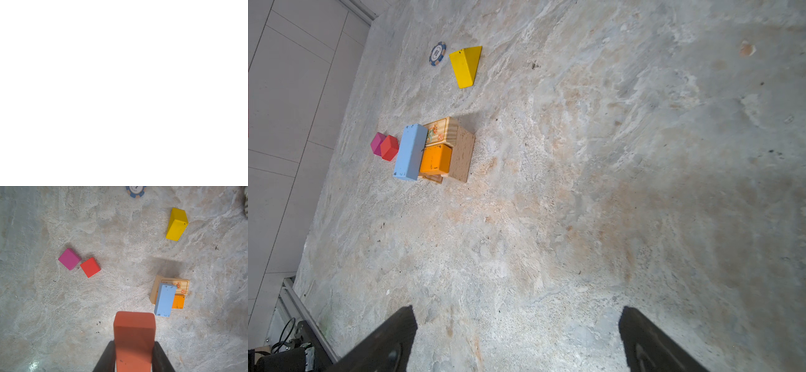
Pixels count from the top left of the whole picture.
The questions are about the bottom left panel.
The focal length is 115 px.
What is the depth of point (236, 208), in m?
0.252
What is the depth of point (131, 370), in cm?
9.4
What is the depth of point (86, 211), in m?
0.227
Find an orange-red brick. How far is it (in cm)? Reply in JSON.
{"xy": [134, 331], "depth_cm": 8.0}
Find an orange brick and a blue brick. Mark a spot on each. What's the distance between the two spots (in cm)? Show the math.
Orange brick: at (178, 302), depth ≈ 24.1 cm
Blue brick: at (164, 300), depth ≈ 22.0 cm
Difference across the image ≈ 3.6 cm
Depth difference = 24.1 − 22.0 = 2.1 cm
Distance = √(difference across the image² + depth difference²) = √(3.6² + 2.1²) = 4.2 cm
